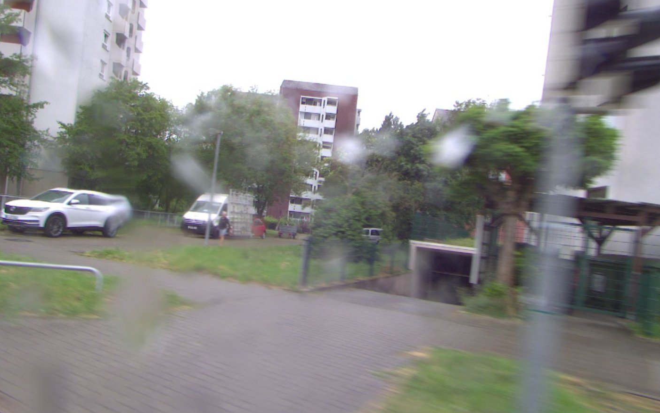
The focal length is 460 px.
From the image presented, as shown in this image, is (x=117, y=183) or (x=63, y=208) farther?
(x=117, y=183)

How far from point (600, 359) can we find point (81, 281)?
300 inches

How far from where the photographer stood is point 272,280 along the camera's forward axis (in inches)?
396

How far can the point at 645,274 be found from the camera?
10.2 meters

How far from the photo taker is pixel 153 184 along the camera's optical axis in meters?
40.7

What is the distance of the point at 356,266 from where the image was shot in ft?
53.8

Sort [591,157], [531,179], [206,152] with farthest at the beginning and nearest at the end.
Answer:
1. [206,152]
2. [531,179]
3. [591,157]

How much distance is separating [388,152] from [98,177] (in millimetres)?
24147

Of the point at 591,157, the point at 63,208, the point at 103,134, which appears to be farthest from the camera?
the point at 103,134

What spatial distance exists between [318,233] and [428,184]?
2316 cm

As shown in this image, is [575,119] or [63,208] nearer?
[575,119]

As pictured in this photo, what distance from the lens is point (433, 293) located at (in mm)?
24616

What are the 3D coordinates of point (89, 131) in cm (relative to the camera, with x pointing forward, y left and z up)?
(3504, 1853, 557)

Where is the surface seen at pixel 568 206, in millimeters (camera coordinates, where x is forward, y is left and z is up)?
(2964, -1464, -3)

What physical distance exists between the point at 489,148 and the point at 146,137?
3555cm

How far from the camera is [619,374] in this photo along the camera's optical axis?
578 centimetres

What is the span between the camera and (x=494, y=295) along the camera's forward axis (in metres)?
9.76

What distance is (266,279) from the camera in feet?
32.8

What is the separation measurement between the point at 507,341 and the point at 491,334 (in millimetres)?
443

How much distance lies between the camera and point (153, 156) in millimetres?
39880

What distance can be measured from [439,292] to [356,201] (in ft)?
32.2

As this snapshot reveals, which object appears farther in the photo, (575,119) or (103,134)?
(103,134)

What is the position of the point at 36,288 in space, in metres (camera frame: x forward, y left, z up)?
(6.05, 4.00, -1.07)
